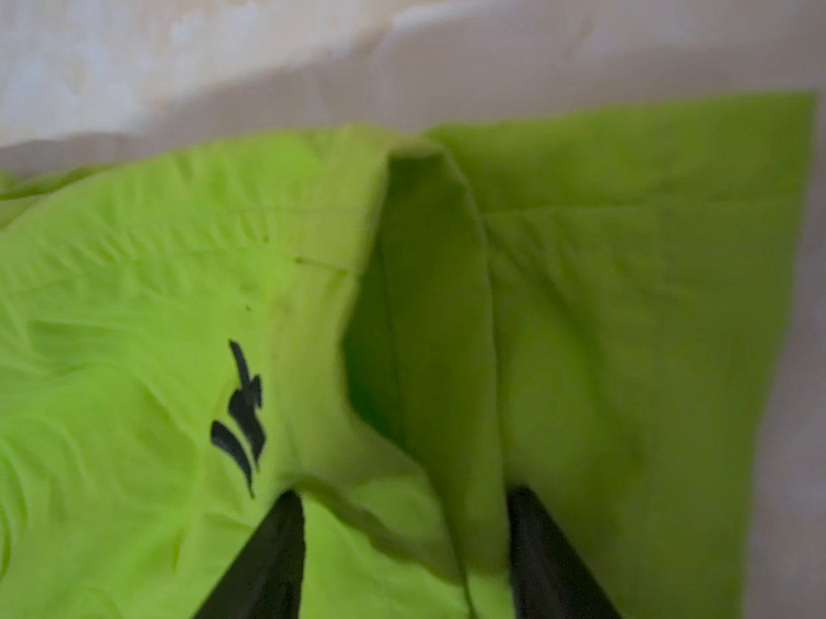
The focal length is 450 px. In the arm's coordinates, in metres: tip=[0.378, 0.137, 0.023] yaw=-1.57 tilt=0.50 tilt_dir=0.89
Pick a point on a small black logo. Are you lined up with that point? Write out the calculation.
Small black logo: at (245, 401)
Where the gripper would land: (397, 518)
Offset right in the picture ~ -0.041 m
Offset up in the picture ~ 0.016 m
Picture right, in the arm's axes = (cos(yaw), sin(yaw)) = (cos(-1.57), sin(-1.57)) = (0.001, -1.000)
Picture up, in the arm's axes = (-sin(yaw), cos(yaw)) = (1.000, 0.001)
Move = offset right * picture right + offset up * picture up = -0.041 * (0.001, -1.000) + 0.016 * (1.000, 0.001) = (0.016, 0.041) m
Target = tip + move = (0.378, 0.137) + (0.016, 0.041) = (0.394, 0.178) m
Length of the move = sqrt(0.016**2 + 0.041**2) = 0.044 m
Lined up (within 0.02 m)? 0.044 >= 0.02, so no
